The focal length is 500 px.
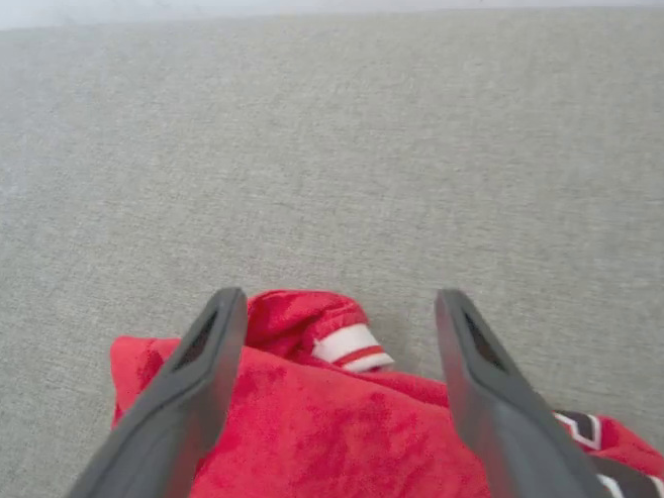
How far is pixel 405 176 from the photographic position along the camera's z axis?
270 mm

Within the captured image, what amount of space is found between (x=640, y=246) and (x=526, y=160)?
0.234 feet

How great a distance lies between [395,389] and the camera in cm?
18.4

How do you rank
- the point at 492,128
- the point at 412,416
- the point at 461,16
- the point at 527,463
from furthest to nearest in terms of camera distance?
the point at 461,16 > the point at 492,128 > the point at 412,416 > the point at 527,463

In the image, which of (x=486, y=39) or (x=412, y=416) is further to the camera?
(x=486, y=39)

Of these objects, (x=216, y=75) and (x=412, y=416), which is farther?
(x=216, y=75)

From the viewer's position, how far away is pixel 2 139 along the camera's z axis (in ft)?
1.251

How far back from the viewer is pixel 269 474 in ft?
0.538

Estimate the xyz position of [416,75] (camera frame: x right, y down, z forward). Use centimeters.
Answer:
(5.5, -11.4, 32.3)

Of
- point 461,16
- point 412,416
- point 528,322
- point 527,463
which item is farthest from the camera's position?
point 461,16

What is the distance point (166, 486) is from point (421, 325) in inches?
6.50

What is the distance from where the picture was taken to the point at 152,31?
1.474ft

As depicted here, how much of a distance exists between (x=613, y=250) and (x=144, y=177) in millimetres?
267

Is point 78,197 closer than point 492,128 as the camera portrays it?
No

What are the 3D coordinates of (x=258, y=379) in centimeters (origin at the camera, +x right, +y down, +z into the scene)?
(-2.6, 4.5, 17.4)

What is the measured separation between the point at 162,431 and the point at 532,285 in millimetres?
187

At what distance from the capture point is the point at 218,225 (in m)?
0.278

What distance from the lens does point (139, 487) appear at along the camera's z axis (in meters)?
0.067

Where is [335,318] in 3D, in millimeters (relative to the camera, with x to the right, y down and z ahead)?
(1, 28, 199)

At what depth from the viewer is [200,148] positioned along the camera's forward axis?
0.318 m

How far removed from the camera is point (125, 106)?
370 millimetres

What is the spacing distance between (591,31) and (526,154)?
0.129 metres

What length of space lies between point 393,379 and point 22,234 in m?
0.256
